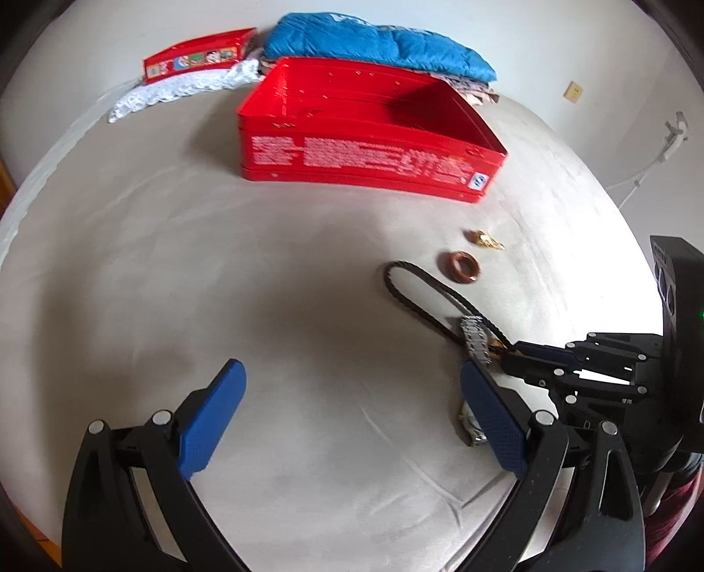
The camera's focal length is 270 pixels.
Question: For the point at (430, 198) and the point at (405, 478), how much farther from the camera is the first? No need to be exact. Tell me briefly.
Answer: Roughly 0.12 metres.

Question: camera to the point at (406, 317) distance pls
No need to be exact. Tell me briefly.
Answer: Looks like 0.18 metres.

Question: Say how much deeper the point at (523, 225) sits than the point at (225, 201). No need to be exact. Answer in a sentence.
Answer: The gap is 0.05 metres.

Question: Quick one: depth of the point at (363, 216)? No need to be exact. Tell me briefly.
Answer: About 0.22 metres.

